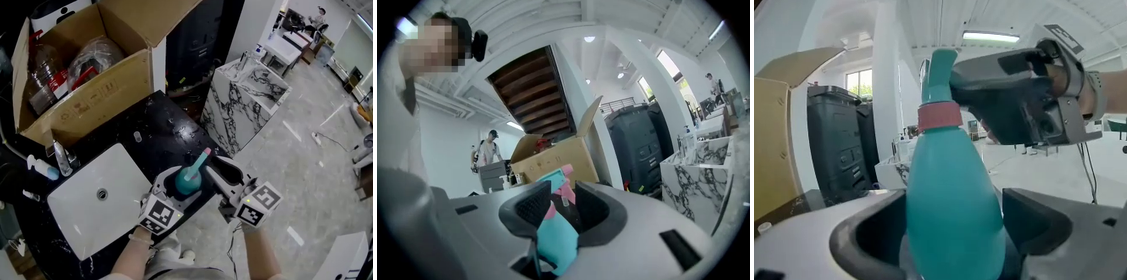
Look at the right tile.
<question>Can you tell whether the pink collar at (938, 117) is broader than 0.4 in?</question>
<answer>Yes</answer>
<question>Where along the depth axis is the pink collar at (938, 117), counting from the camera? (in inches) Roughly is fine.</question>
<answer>4 in from the camera.</answer>
